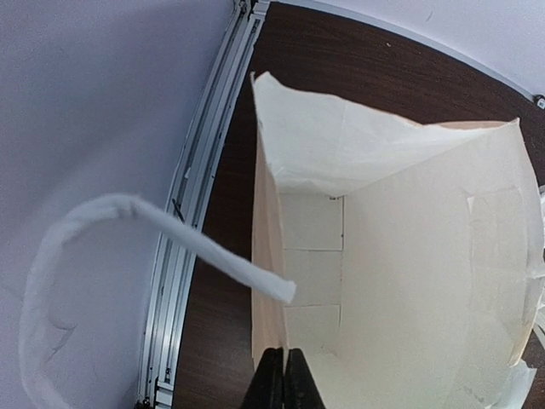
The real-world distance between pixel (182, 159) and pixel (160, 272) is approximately 15.6 centimeters.
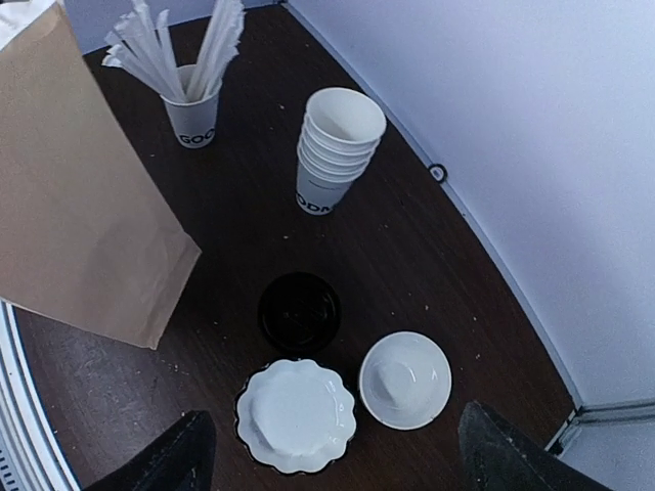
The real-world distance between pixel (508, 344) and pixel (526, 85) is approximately 39.3 centimeters.
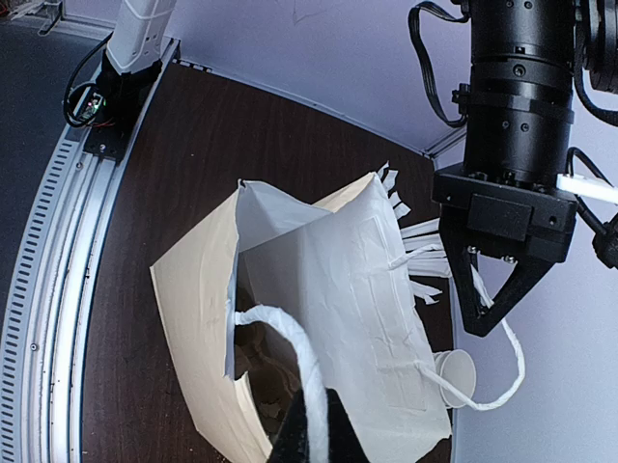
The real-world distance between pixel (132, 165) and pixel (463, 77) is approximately 69.3 centimeters.
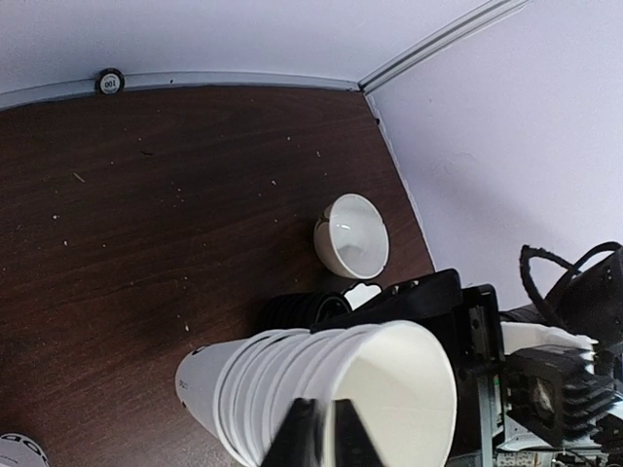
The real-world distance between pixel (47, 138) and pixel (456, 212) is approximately 72.3 centimeters.
